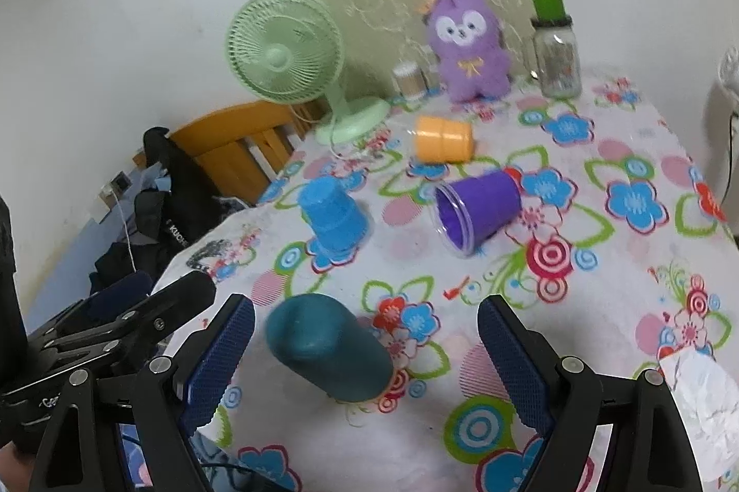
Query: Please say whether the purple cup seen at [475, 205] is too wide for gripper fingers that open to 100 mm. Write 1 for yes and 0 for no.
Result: 0
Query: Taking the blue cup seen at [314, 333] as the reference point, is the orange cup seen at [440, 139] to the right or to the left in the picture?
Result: right
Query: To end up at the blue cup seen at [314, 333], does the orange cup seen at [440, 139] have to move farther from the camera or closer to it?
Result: closer
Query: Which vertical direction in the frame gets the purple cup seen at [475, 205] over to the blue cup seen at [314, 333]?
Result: down
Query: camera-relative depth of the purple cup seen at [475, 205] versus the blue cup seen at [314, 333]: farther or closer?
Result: farther
